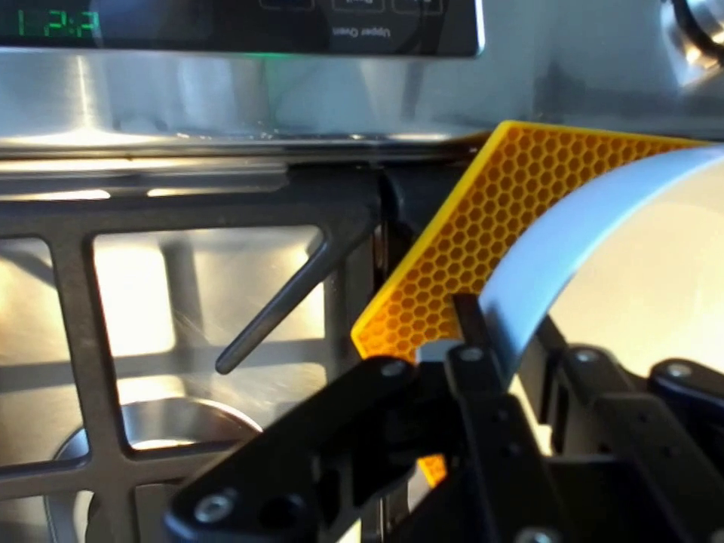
1. Camera distance of point (x=144, y=125)?
19.1 cm.
2. If you stretched a string from the orange honeycomb mat at (x=464, y=250) straight to point (x=144, y=125), how long would it be?
11.7 cm.
3. Need depth of point (x=62, y=250) from the camera.
18.6 cm.
4. Looking at this photo, what's the depth of the orange honeycomb mat at (x=464, y=250)?
19.4 cm.
5. If you measured from the camera, would point (x=591, y=458) or the grates at (x=87, y=339) be closer?
Point (x=591, y=458).
6. Say whether point (x=369, y=263) sits closer to the lens than point (x=22, y=409) does.
Yes.
7. Give the depth of point (x=440, y=26) relative to the camera.
21.0 cm.
8. What's the z-distance of point (x=664, y=259) from the camera?
18.5 cm.
